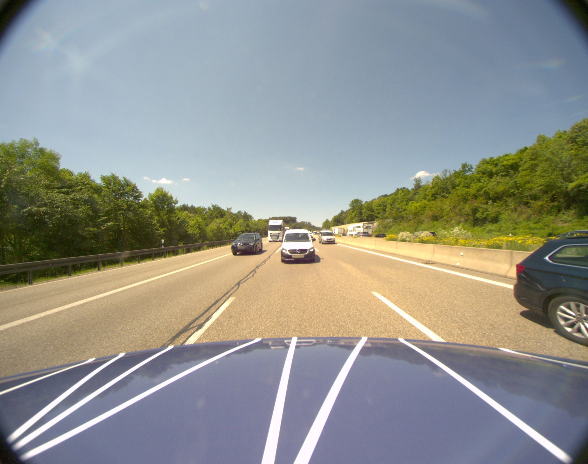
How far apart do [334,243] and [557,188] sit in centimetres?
3098

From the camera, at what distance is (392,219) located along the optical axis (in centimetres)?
7439

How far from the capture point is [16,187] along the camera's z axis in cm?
1136

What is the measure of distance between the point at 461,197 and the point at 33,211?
60.2 metres

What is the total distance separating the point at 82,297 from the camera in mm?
5972

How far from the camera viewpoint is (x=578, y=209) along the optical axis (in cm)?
2480

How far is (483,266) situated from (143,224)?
88.3 ft

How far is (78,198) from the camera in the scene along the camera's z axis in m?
13.3

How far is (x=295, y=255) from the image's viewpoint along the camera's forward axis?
11237 mm

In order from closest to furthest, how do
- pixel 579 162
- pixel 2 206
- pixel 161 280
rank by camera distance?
pixel 161 280
pixel 2 206
pixel 579 162

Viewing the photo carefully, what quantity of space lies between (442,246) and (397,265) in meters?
2.43

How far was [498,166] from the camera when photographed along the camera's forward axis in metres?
43.5

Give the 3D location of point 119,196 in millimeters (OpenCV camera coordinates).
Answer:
(-17334, -3750, 20395)

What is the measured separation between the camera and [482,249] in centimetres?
829

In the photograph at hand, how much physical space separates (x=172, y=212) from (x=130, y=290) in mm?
23704

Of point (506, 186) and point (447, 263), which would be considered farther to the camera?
point (506, 186)

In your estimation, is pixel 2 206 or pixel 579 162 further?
pixel 579 162

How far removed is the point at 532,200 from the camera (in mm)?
30459

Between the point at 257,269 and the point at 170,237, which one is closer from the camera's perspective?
the point at 257,269

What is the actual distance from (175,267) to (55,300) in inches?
216

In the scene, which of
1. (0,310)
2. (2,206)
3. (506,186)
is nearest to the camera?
(0,310)

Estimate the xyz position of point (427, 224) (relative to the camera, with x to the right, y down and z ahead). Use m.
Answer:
(34.93, -2.65, 54.56)

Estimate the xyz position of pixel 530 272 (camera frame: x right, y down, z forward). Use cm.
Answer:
(367, 60, 322)
